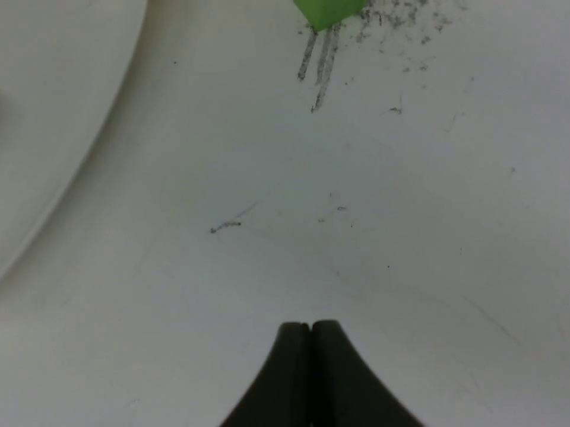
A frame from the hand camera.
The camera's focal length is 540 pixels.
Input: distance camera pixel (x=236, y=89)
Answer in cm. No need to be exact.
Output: Roughly 31 centimetres.
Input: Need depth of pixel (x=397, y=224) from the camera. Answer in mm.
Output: Roughly 285 millimetres.
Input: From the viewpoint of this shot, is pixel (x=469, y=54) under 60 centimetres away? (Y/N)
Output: Y.
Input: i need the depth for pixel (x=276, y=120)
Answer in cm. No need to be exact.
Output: Roughly 30 centimetres.
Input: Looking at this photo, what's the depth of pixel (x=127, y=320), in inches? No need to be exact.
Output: Roughly 10 inches.
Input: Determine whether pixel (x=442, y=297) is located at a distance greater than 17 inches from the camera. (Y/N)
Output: N.
